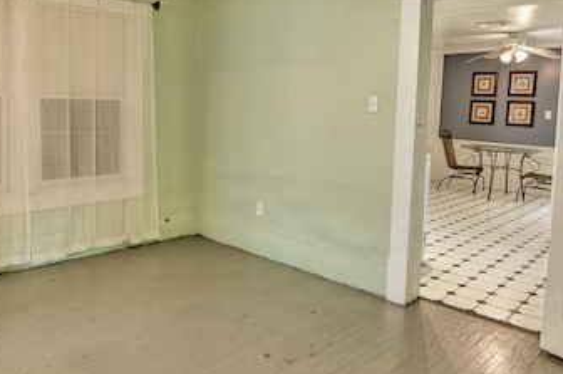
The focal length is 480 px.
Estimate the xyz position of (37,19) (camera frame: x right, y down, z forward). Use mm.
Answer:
(-1785, -1224, 3319)

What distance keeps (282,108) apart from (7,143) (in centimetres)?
208

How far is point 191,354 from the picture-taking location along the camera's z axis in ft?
8.24

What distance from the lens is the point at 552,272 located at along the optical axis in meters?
2.64

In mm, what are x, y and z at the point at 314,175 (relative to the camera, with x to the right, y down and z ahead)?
(237, -99, 3760)

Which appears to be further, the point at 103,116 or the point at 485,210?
the point at 485,210

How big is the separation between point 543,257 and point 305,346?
2.86 metres

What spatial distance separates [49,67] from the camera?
135 inches

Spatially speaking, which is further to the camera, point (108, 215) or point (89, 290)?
point (108, 215)

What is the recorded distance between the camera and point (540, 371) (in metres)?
2.56

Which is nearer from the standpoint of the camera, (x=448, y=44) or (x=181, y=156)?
(x=181, y=156)

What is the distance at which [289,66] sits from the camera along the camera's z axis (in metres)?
3.82

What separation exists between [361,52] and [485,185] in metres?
6.07

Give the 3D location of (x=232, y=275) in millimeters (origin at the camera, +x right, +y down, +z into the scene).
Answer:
(-390, 667, 3685)

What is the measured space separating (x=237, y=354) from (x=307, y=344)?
0.40 meters

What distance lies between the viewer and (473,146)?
308 inches

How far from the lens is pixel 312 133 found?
12.3 ft

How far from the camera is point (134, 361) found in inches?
95.4

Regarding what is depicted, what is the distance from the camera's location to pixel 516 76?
831 cm

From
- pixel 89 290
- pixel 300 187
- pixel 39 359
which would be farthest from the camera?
pixel 300 187

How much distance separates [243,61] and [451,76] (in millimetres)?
6017

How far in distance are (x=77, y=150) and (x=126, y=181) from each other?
498mm

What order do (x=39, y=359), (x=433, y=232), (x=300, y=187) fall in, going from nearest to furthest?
(x=39, y=359) → (x=300, y=187) → (x=433, y=232)
